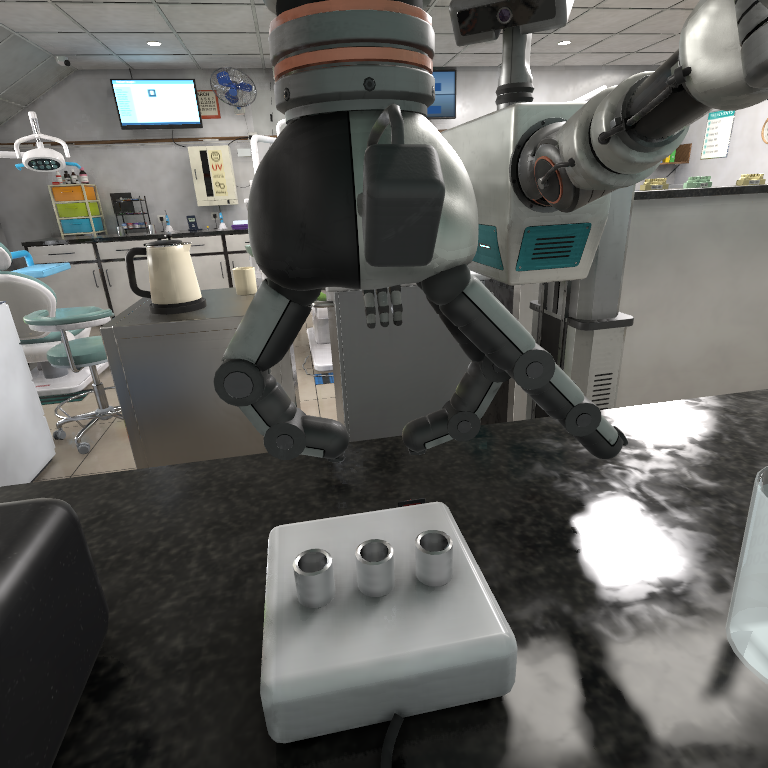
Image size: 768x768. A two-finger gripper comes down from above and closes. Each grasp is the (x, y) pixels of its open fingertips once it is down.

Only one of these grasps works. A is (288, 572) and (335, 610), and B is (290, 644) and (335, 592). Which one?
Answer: A

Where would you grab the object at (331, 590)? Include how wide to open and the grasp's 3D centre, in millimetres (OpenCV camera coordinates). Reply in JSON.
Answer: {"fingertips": [[292, 609], [337, 566]], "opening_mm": 44, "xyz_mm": [-44, 132, 317]}

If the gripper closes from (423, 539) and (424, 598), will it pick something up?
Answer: Yes

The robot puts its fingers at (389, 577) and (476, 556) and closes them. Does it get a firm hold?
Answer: No

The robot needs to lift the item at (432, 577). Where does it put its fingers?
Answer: [[403, 554], [467, 561]]

